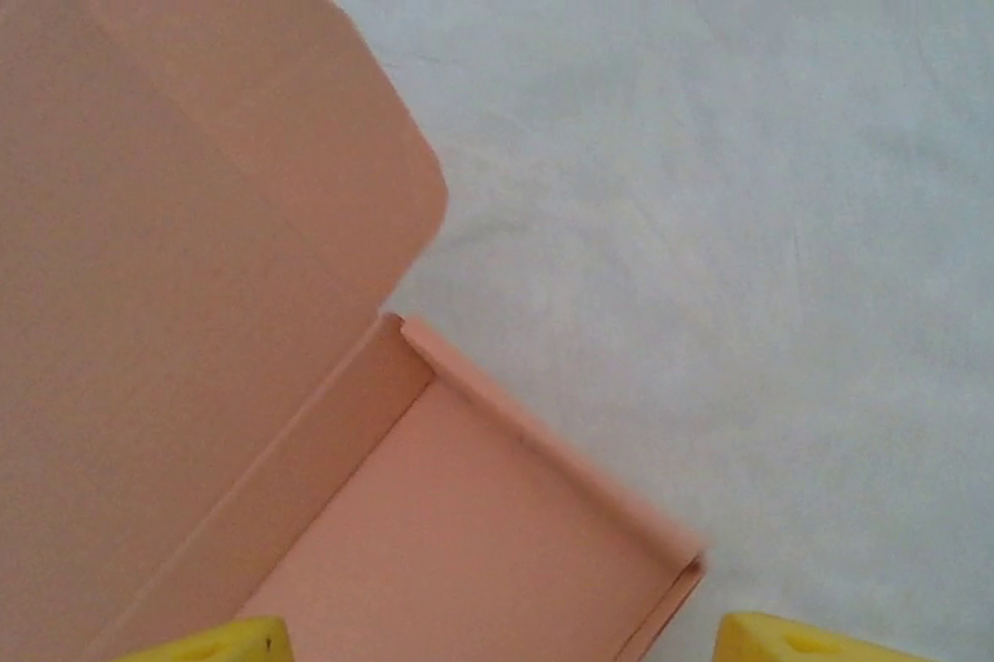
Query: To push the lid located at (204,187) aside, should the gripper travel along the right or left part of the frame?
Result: left
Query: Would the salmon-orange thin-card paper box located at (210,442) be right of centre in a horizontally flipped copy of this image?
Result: yes
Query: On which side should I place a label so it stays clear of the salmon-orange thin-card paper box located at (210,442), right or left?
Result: right
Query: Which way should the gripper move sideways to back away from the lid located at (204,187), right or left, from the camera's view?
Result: right
